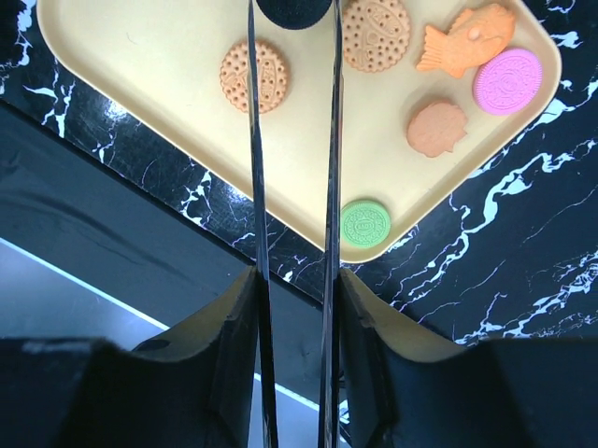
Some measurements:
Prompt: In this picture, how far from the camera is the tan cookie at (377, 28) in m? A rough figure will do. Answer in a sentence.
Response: The scene depth at the tan cookie at (377, 28) is 0.23 meters.

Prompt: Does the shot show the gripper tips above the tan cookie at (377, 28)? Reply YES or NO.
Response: NO.

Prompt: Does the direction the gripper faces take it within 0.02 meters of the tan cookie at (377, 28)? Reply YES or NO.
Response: NO

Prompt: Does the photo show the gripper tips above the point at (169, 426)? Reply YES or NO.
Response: YES.

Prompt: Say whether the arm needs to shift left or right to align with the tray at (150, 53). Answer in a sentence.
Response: From the hand's current position, the tray at (150, 53) is to the left.

